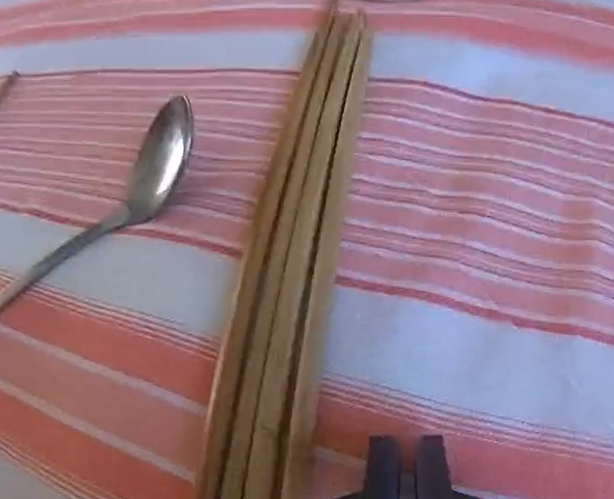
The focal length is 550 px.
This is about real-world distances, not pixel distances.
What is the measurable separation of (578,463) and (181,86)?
197 millimetres

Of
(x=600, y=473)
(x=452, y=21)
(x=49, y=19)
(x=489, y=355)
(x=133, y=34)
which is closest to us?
(x=600, y=473)

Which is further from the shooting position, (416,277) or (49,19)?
(49,19)

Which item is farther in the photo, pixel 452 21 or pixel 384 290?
pixel 452 21

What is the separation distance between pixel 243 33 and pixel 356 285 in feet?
0.462

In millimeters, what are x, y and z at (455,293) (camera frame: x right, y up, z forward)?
(39, -11, 140)

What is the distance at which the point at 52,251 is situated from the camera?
18.4 cm

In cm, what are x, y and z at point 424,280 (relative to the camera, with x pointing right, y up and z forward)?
(3.1, -0.8, 14.4)

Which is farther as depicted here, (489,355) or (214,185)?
(214,185)

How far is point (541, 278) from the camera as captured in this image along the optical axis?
13.7 centimetres

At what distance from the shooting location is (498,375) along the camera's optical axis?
12.5 centimetres

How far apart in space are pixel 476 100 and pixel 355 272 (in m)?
0.078

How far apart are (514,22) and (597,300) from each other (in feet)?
0.421

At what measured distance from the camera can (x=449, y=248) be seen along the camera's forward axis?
0.148 metres

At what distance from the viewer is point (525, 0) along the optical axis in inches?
8.23

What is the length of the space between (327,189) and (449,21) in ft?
0.327

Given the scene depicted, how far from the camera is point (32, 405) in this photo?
14.9 centimetres

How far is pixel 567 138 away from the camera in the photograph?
16.1 centimetres

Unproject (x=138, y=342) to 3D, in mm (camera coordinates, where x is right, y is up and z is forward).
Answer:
(-49, -25, 152)

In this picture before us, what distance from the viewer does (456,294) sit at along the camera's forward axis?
0.140 m

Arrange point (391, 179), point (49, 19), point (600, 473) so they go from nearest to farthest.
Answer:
point (600, 473), point (391, 179), point (49, 19)

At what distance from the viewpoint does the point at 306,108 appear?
7.45 inches

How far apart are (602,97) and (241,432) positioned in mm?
160
